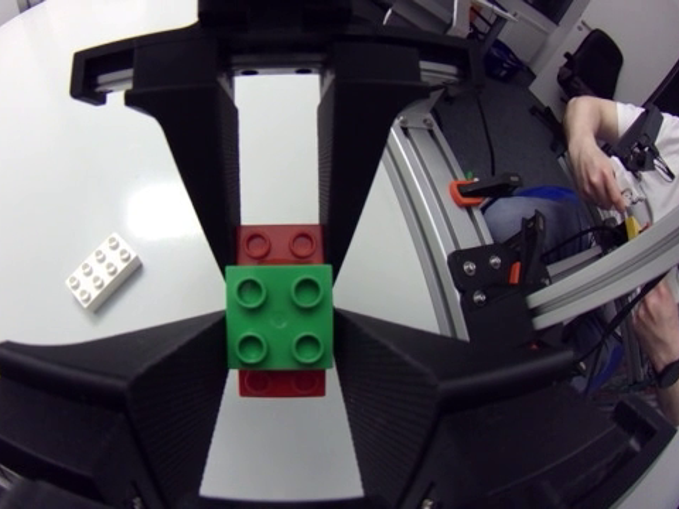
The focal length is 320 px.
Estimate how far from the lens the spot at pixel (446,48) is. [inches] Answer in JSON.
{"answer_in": 3.9}
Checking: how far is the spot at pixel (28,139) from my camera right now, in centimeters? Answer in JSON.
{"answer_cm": 22.5}
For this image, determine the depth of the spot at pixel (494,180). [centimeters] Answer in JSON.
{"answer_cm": 31.8}
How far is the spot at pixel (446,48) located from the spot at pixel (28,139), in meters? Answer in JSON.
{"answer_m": 0.427}
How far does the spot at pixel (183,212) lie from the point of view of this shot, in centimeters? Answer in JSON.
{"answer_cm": 26.4}
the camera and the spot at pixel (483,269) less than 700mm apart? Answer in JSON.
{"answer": true}
